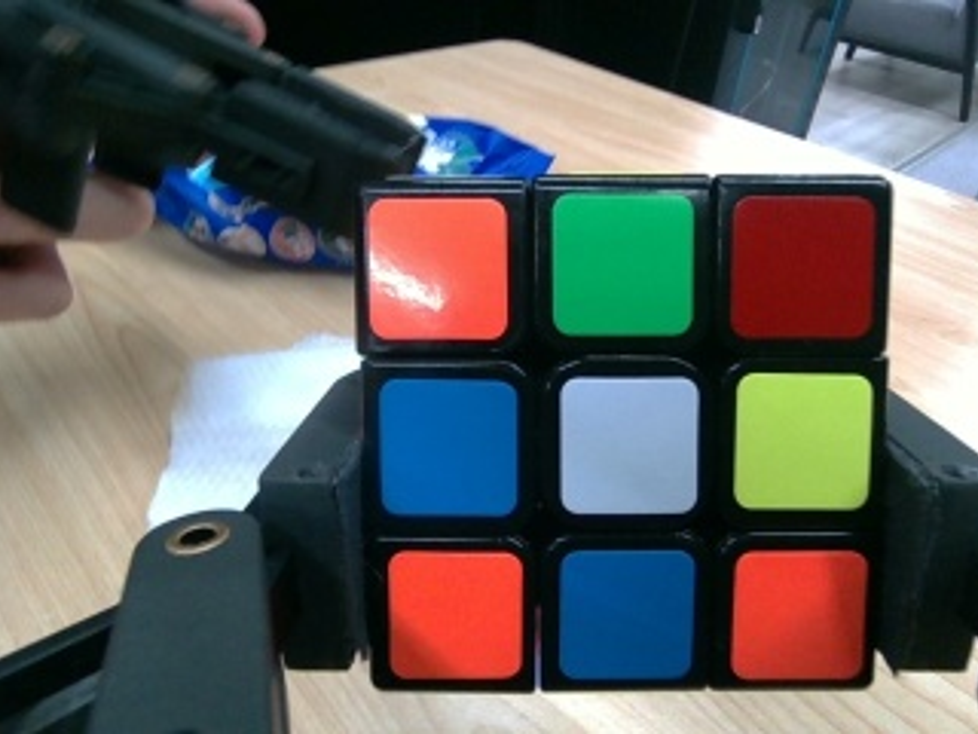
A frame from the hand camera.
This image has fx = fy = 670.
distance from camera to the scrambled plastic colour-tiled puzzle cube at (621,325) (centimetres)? 7.5 centimetres
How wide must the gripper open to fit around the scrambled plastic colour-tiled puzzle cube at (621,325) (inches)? 2.3 inches
